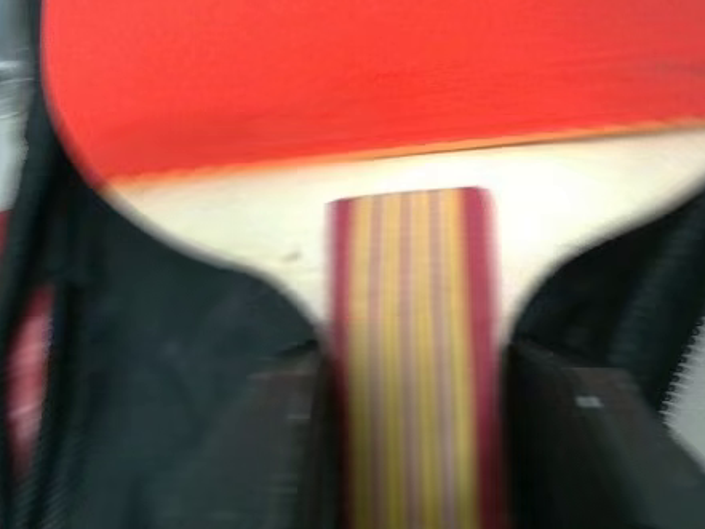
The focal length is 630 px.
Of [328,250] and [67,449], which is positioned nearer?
[328,250]

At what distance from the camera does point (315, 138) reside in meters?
0.10

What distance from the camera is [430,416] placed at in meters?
0.08

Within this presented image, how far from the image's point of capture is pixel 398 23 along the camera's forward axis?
4.09 inches

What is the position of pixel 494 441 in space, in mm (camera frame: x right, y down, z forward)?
(18, 23, 81)

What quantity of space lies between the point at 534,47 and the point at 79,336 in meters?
0.14

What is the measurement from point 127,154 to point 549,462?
8.1 centimetres

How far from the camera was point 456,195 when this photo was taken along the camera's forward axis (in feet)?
0.30

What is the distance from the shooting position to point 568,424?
0.228ft

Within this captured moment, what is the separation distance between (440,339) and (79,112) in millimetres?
74

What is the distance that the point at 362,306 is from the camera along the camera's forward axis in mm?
89

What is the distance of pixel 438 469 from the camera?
8.0cm

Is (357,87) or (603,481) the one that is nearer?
(603,481)

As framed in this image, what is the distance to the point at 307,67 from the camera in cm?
10.5

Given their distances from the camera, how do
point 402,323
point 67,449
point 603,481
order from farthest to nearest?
point 67,449, point 402,323, point 603,481

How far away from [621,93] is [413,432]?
0.193 feet

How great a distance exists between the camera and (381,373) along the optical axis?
0.09 meters

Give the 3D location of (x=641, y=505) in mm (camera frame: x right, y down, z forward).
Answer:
(28, 24, 61)

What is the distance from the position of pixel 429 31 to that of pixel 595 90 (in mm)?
27

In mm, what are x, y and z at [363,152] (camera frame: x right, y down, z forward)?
(2, -17, 98)

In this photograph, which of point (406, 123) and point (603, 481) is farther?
point (406, 123)

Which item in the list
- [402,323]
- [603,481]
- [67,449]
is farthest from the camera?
[67,449]

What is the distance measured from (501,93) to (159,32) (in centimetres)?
6.1
